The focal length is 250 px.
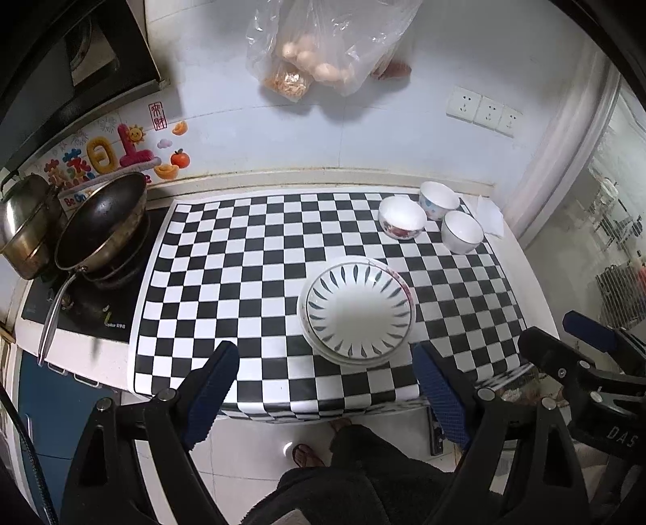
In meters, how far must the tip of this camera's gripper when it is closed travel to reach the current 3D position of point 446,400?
0.072

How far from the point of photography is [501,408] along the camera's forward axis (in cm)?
6.0

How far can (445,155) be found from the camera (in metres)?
0.565

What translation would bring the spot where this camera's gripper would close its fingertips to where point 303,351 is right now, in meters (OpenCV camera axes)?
(-0.034, 0.093, 0.255)

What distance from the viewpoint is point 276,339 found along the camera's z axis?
395mm

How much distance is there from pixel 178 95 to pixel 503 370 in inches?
35.43

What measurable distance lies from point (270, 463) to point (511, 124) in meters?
1.492

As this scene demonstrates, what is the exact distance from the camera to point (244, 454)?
82.6 centimetres

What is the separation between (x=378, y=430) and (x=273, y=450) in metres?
0.469

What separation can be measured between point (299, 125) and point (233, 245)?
1.026ft

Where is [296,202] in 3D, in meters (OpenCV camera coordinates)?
(-0.069, -0.173, 0.584)

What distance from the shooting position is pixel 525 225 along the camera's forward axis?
57.7 centimetres

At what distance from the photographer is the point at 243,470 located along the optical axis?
780 millimetres

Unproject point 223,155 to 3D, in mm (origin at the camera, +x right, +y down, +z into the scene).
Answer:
(-258, -299, 542)

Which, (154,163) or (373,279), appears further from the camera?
(154,163)

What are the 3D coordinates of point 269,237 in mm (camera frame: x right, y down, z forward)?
(-120, -76, 517)

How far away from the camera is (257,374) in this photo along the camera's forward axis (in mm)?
359

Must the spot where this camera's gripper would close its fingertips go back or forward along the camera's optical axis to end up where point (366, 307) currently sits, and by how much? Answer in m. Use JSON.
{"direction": "forward", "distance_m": 0.282}

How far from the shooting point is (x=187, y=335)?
1.259 ft

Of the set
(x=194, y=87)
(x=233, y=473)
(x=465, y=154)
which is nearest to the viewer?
(x=194, y=87)

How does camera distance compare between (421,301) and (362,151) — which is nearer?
(421,301)

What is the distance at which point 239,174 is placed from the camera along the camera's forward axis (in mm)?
587

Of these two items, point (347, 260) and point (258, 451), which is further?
point (258, 451)

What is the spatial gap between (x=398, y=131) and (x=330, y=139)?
0.168m

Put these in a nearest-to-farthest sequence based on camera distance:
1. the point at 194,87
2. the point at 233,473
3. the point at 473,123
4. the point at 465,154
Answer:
1. the point at 194,87
2. the point at 473,123
3. the point at 465,154
4. the point at 233,473

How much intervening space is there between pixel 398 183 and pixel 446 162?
157mm

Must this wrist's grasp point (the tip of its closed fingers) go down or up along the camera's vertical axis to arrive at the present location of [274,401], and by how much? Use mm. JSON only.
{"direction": "down", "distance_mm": 162}
